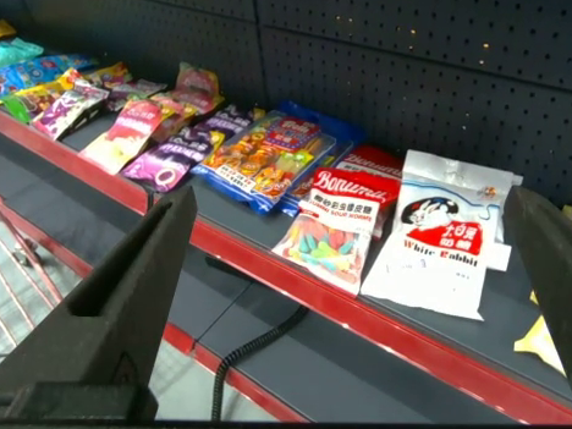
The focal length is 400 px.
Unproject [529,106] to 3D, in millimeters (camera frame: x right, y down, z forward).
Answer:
(314, -138, 492)

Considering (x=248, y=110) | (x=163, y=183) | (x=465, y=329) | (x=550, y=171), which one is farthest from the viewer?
(x=248, y=110)

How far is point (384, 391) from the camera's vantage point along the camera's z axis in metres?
0.763

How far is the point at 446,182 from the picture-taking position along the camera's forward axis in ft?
1.694

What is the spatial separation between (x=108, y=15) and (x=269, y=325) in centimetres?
76.8

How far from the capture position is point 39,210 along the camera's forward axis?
1.232 meters

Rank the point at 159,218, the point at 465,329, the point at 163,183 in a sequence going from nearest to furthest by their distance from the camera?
the point at 159,218
the point at 465,329
the point at 163,183

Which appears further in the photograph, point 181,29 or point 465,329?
point 181,29

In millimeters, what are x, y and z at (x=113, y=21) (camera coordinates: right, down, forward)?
(-379, -427, 920)

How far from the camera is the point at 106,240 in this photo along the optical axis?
113.1cm

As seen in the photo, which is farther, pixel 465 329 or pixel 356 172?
pixel 356 172

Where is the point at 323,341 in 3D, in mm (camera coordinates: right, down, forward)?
(81, 269, 846)

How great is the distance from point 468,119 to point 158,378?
2.775ft

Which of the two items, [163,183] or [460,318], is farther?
[163,183]

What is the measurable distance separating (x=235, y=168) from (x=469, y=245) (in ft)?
1.123

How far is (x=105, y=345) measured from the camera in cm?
7.7

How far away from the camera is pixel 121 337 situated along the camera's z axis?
0.274ft

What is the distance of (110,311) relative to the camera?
0.084 m

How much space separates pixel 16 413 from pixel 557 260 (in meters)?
0.113

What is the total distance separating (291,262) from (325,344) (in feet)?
1.343

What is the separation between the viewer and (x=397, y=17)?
52.5 centimetres

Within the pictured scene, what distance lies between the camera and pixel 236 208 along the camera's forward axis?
0.581 meters

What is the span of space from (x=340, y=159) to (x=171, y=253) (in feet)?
1.770
